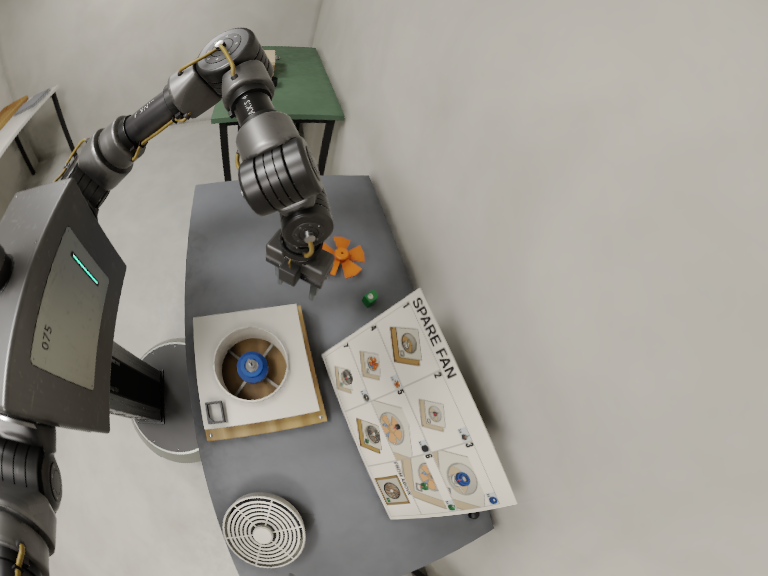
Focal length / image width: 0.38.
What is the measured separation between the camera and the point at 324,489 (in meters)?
0.51

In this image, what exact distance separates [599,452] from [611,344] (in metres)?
0.18

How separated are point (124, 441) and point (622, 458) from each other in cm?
181.5

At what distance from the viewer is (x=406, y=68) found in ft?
2.27

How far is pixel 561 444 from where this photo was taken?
40.1cm

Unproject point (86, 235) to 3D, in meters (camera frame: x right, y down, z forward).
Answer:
(-0.500, -0.088, 0.304)

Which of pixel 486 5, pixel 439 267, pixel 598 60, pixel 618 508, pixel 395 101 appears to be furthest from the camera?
pixel 395 101

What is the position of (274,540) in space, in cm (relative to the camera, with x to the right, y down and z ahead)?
(-21.5, 49.6, 39.5)

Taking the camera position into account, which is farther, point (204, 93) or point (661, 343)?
point (204, 93)

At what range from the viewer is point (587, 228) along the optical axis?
0.34 meters

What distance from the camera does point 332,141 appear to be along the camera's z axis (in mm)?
1471

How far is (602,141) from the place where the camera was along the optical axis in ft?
0.94

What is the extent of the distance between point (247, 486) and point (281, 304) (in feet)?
1.44

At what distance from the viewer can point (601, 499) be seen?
0.30 m

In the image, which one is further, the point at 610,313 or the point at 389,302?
the point at 389,302

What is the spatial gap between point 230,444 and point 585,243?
748 millimetres

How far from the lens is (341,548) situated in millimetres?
451

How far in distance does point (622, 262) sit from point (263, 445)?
71.7 cm

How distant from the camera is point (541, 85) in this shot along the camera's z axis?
34.7 cm

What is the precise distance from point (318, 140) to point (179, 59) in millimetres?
1540

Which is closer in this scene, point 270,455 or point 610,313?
point 610,313

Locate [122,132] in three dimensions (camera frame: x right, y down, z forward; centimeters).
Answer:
(-42.9, -25.5, 29.4)

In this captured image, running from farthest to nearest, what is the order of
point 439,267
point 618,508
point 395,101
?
point 395,101, point 439,267, point 618,508
